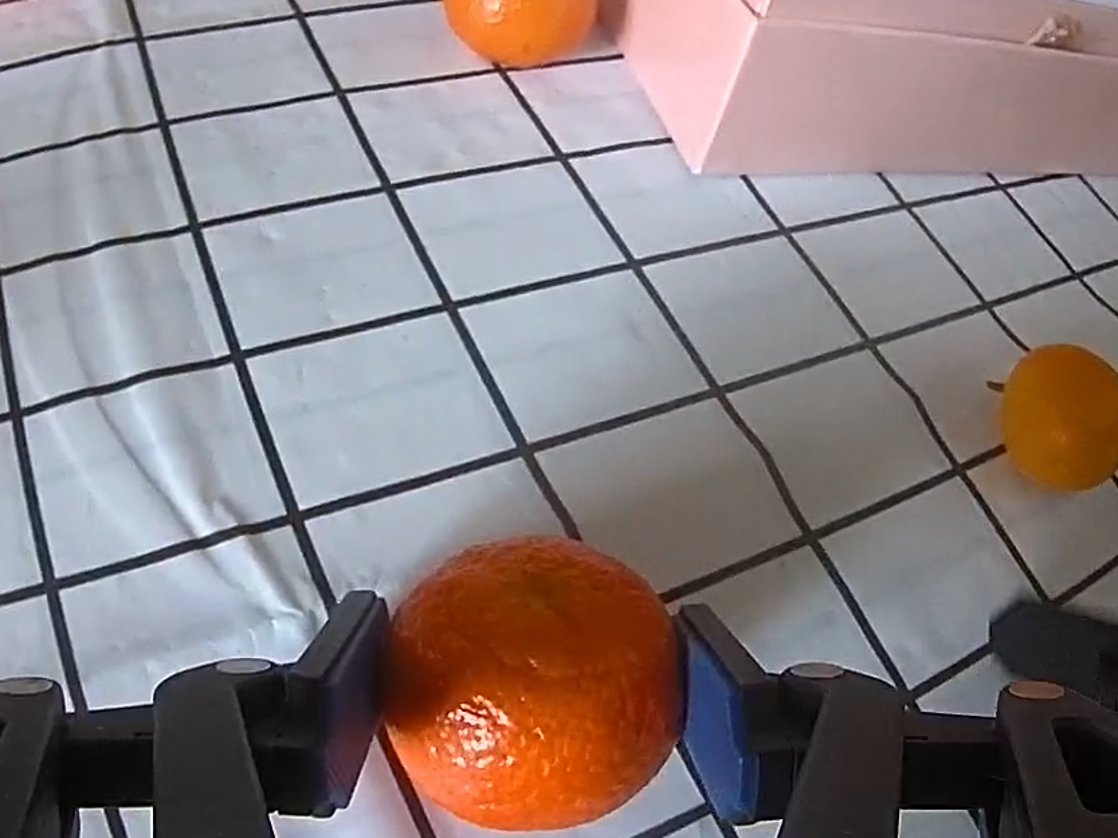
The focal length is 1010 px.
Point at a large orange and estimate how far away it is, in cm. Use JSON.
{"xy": [530, 664], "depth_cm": 12.4}
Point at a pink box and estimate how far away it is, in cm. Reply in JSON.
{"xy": [956, 15], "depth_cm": 23.6}
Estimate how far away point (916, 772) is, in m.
0.087
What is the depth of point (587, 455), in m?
0.202
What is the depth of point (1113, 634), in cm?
16.1
